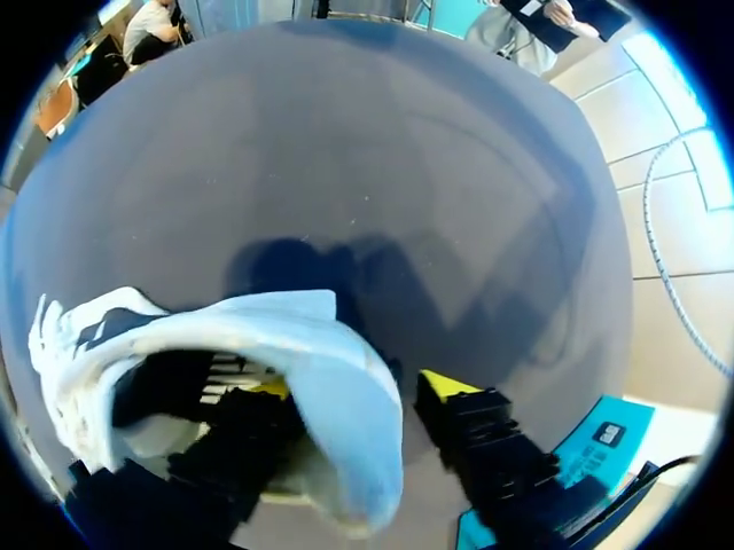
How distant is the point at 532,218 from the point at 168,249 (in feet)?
1.061

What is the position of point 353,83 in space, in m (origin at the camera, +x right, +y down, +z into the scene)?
(-0.010, -0.178, 0.164)

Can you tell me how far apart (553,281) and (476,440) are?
8.83 inches

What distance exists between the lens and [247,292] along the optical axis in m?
0.143

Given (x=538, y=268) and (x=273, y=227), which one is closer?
(x=273, y=227)

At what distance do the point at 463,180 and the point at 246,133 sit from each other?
18.1 centimetres

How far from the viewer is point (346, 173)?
0.524 feet

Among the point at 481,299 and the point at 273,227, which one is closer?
the point at 273,227

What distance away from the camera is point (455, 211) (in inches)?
7.01

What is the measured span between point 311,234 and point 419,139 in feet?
0.397

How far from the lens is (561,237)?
213 millimetres

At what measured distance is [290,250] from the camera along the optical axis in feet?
0.491

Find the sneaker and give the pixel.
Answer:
[345, 379]

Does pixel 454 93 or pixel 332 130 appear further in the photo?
pixel 454 93

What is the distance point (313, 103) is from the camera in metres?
0.156

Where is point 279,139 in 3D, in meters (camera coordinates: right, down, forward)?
(-0.063, -0.105, 0.150)

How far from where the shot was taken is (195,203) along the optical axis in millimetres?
135

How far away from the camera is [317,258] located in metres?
0.153
